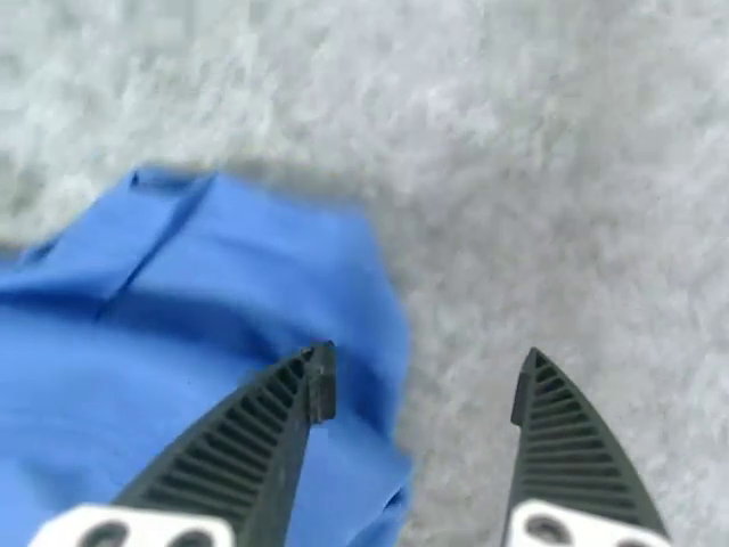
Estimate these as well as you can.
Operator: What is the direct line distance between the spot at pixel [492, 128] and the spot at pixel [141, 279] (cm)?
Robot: roughly 12.1 cm
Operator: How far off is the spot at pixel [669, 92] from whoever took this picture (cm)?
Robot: roughly 17.6 cm
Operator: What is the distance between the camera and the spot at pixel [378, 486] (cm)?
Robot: roughly 17.3 cm
